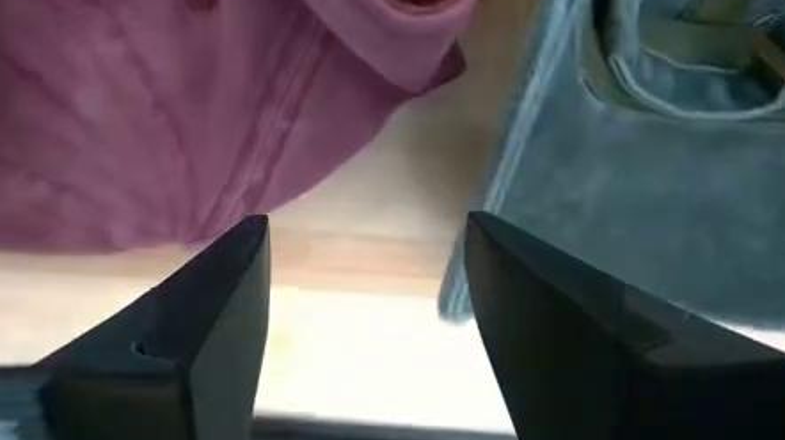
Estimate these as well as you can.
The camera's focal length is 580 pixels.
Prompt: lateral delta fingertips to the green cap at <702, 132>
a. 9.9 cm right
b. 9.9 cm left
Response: a.

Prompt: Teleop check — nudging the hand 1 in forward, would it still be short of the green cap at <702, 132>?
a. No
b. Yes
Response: b.

